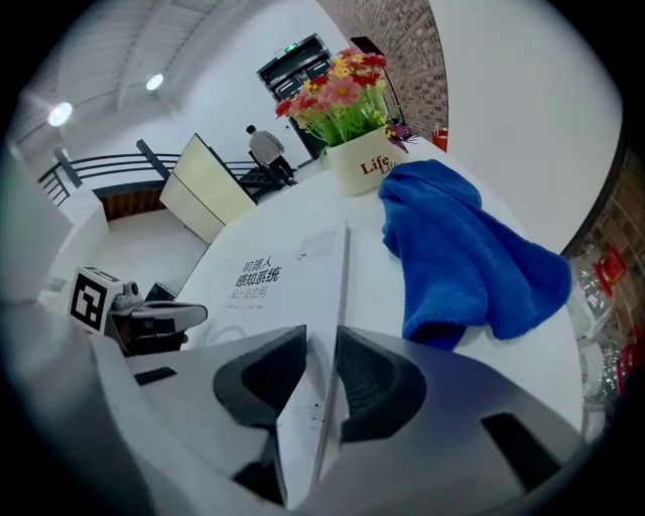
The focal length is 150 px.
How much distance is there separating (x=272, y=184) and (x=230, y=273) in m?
4.42

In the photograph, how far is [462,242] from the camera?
2.76 inches

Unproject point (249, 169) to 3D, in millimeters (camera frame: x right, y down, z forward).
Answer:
(-2364, -2676, 4225)

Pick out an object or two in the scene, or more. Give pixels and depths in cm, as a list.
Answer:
- book [273, 277]: 19.4 cm

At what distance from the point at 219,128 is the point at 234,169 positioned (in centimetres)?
160.9

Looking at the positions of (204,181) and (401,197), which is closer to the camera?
(401,197)

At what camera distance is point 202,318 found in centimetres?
17.0

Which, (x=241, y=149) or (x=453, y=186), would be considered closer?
(x=453, y=186)

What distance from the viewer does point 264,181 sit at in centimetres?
403.0

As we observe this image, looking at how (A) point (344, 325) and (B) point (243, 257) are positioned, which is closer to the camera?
(A) point (344, 325)

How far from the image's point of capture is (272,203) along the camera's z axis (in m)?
0.45

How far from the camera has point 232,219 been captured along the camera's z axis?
2.46 m

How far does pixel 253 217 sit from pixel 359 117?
16.59 inches

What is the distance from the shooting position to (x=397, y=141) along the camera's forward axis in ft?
0.46

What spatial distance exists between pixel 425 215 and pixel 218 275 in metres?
0.40

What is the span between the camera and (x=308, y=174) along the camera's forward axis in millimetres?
3622

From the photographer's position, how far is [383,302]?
106mm

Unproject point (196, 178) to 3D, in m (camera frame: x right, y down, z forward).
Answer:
(-2.017, -1.183, 1.847)
